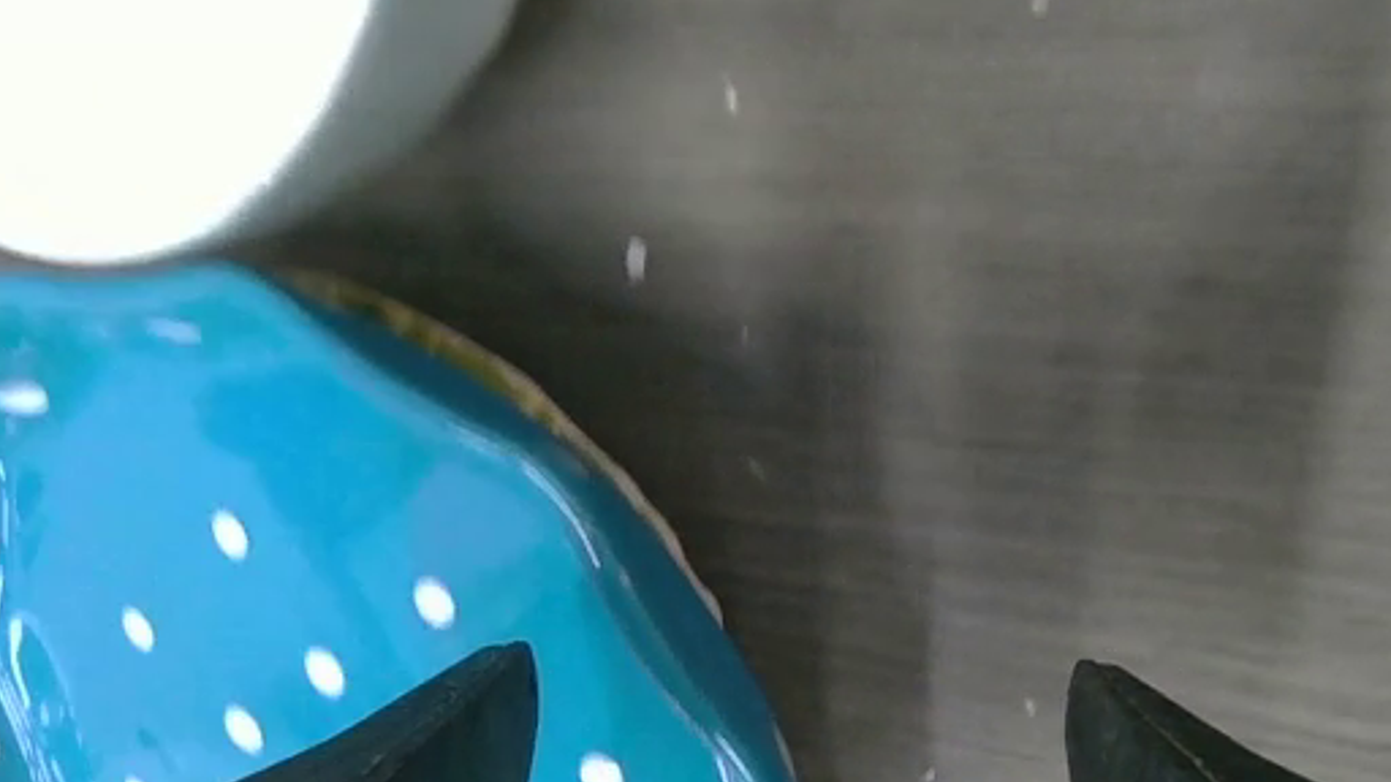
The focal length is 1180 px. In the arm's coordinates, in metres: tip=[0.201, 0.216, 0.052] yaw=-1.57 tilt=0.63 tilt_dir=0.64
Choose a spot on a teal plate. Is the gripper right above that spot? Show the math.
Teal plate: pixel (221, 503)
Going straight down, the gripper lands at: (904, 562)
Error right in the picture ≈ -0.103 m
Error up in the picture ≈ 0.007 m
Picture right, in the arm's axes = (cos(yaw), sin(yaw)) = (cos(-1.57), sin(-1.57)) = (0.001, -1.000)
Picture up, in the arm's axes = (-sin(yaw), cos(yaw)) = (1.000, 0.001)
Move = error right × picture right + error up × picture up = -0.103 × (0.001, -1.000) + 0.007 × (1.000, 0.001) = (0.007, 0.103) m
Goal = tip + move = (0.201, 0.216) + (0.007, 0.103) = (0.208, 0.319) m
Distance to move = √(0.007² + 0.103²) = 0.103 m
Lined up (within 0.02 m)? 0.103 ≥ 0.02, so no
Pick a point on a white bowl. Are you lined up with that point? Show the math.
White bowl: pixel (118, 69)
Going straight down, the gripper lands at: (904, 562)
Error right in the picture ≈ -0.070 m
Error up in the picture ≈ 0.072 m
Picture right, in the arm's axes = (cos(yaw), sin(yaw)) = (cos(-1.57), sin(-1.57)) = (0.001, -1.000)
Picture up, in the arm's axes = (-sin(yaw), cos(yaw)) = (1.000, 0.001)
Move = error right × picture right + error up × picture up = -0.070 × (0.001, -1.000) + 0.072 × (1.000, 0.001) = (0.072, 0.070) m
Goal = tip + move = (0.201, 0.216) + (0.072, 0.070) = (0.273, 0.286) m
Distance to move = √(0.072² + 0.070²) = 0.100 m
Lined up (within 0.02 m)? 0.100 ≥ 0.02, so no
